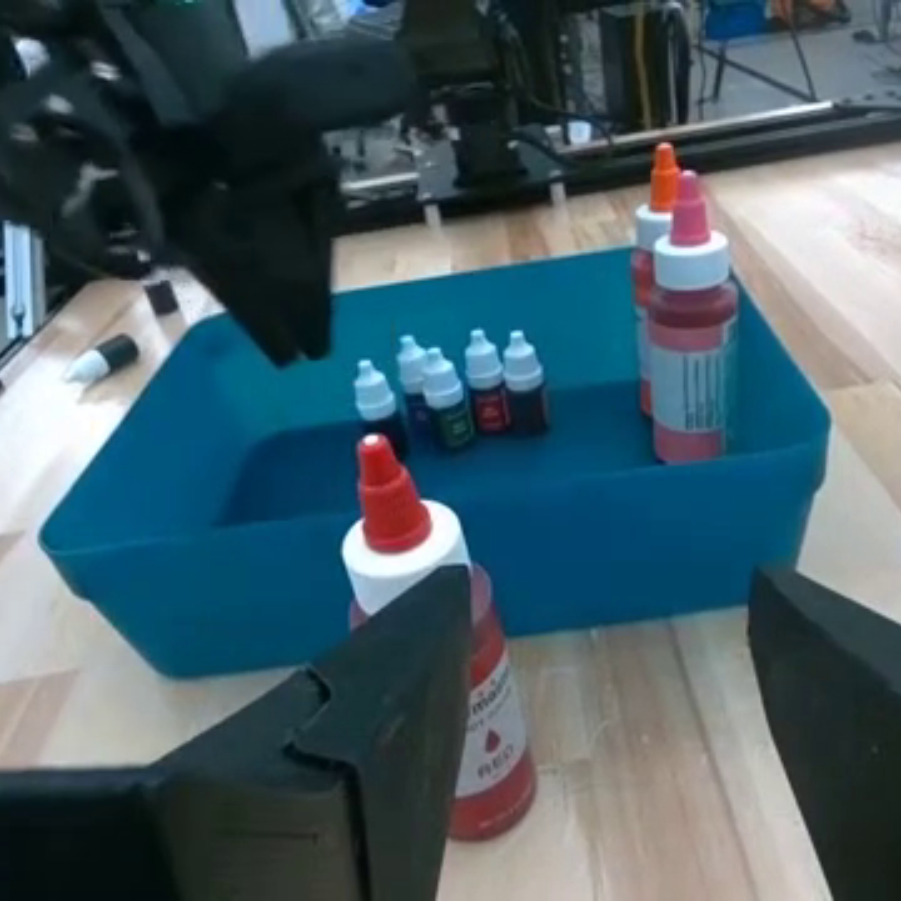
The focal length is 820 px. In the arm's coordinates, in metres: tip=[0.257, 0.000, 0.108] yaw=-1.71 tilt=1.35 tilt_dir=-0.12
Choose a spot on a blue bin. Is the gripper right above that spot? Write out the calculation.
Blue bin: at (589, 524)
Where the gripper would land: below the image
Offset right in the image ≈ -0.001 m
Offset up in the image ≈ 0.114 m
Image right, in the arm's axes = (cos(yaw), sin(yaw)) = (cos(-1.71), sin(-1.71)) = (-0.139, -0.990)
Image up, in the arm's axes = (-sin(yaw), cos(yaw)) = (0.990, -0.139)
Move = offset right × image right + offset up × image up = -0.001 × (-0.139, -0.990) + 0.114 × (0.990, -0.139) = (0.113, -0.015) m
Target = tip + move = (0.257, 0.000) + (0.113, -0.015) = (0.370, -0.015) m
Distance to move = √(0.113² + (-0.015)²) = 0.114 m
Lined up (within 0.02 m)? 0.114 ≥ 0.02, so no
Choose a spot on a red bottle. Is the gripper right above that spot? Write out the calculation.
Red bottle: at (694, 299)
Where the gripper would land: below the image
Offset right in the image ≈ 0.046 m
Offset up in the image ≈ 0.201 m
Image right, in the arm's axes = (cos(yaw), sin(yaw)) = (cos(-1.71), sin(-1.71)) = (-0.139, -0.990)
Image up, in the arm's axes = (-sin(yaw), cos(yaw)) = (0.990, -0.139)
Move = offset right × image right + offset up × image up = 0.046 × (-0.139, -0.990) + 0.201 × (0.990, -0.139) = (0.193, -0.073) m
Target = tip + move = (0.257, 0.000) + (0.193, -0.073) = (0.450, -0.073) m
Distance to move = √(0.193² + (-0.073)²) = 0.206 m
Lined up (within 0.02 m)? 0.206 ≥ 0.02, so no
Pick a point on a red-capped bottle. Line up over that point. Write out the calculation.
Red-capped bottle: at (406, 539)
Where the gripper would land: below the image
Offset right in the image ≈ -0.040 m
Offset up in the image ≈ 0.052 m
Image right, in the arm's axes = (cos(yaw), sin(yaw)) = (cos(-1.71), sin(-1.71)) = (-0.139, -0.990)
Image up, in the arm's axes = (-sin(yaw), cos(yaw)) = (0.990, -0.139)
Move = offset right × image right + offset up × image up = -0.040 × (-0.139, -0.990) + 0.052 × (0.990, -0.139) = (0.057, 0.032) m
Target = tip + move = (0.257, 0.000) + (0.057, 0.032) = (0.314, 0.032) m
Distance to move = √(0.057² + 0.032²) = 0.065 m
Lined up before the move (within 0.02 m)? 0.065 ≥ 0.02, so no
